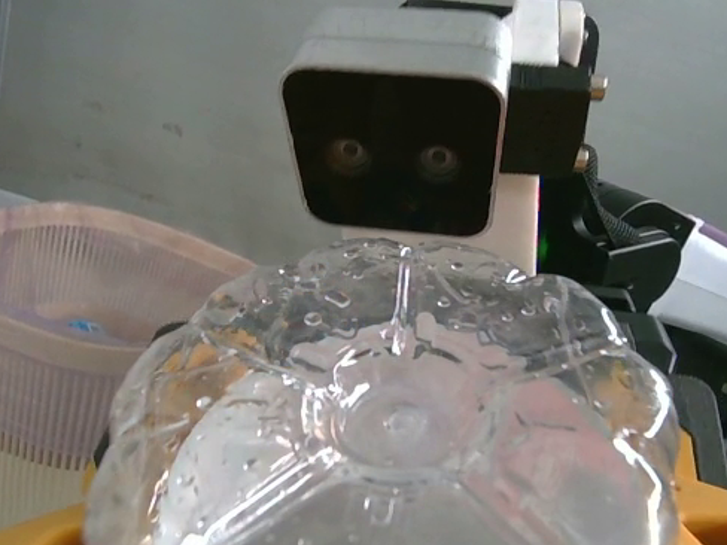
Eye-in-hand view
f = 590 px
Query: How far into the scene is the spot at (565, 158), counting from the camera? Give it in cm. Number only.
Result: 12.0
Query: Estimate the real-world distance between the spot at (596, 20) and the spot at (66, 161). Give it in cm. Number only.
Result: 70.9
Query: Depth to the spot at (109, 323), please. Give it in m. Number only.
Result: 0.620
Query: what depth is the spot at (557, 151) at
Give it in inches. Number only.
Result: 4.7
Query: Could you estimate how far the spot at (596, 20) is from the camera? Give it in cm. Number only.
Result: 68.9
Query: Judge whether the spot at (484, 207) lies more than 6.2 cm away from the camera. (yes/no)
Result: yes
